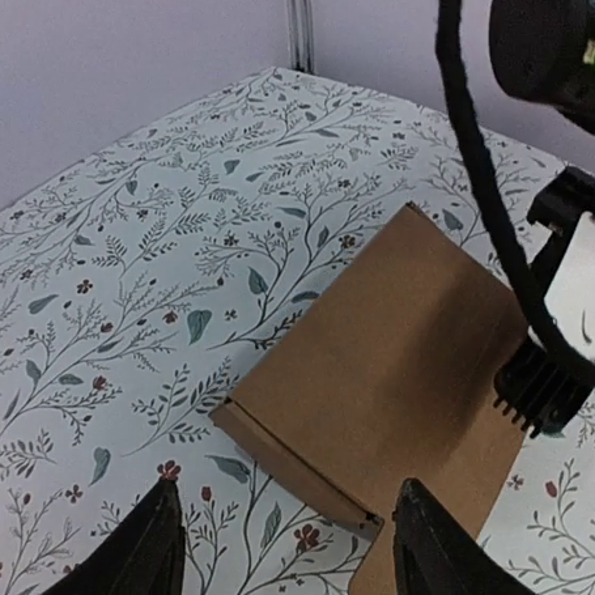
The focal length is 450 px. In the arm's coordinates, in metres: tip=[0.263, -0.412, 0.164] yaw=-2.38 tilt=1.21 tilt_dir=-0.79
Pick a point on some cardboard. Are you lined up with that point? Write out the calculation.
Cardboard: pixel (372, 398)
Going straight down, the gripper lands at: (306, 576)
Offset right in the picture ~ 0.036 m
Offset up in the picture ~ 0.079 m
Picture right, in the arm's axes = (cos(yaw), sin(yaw)) = (cos(-2.38), sin(-2.38)) = (-0.724, -0.690)
Picture up, in the arm's axes = (-sin(yaw), cos(yaw)) = (0.690, -0.724)
Move = offset right * picture right + offset up * picture up = 0.036 * (-0.724, -0.690) + 0.079 * (0.690, -0.724) = (0.028, -0.082) m
Goal = tip + move = (0.263, -0.412) + (0.028, -0.082) = (0.291, -0.494) m
Distance to move = sqrt(0.028**2 + (-0.082)**2) = 0.087 m
Lined up (within 0.02 m)? 0.087 >= 0.02, so no
